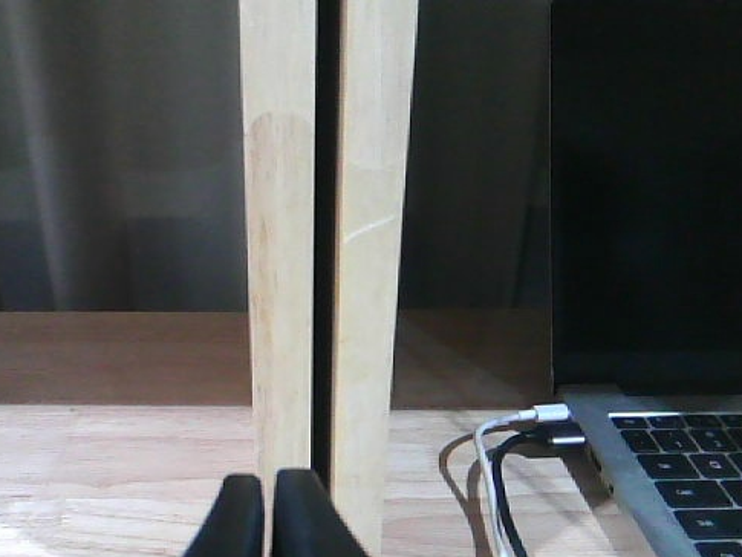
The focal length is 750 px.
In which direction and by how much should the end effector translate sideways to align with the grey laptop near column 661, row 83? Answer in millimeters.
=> 212 mm right.
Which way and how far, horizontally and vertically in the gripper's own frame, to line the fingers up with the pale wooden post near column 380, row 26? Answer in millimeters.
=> 28 mm right, 74 mm up.
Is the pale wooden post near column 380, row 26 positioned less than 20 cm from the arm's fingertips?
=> Yes.
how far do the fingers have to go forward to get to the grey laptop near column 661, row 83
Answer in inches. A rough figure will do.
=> 13 in.
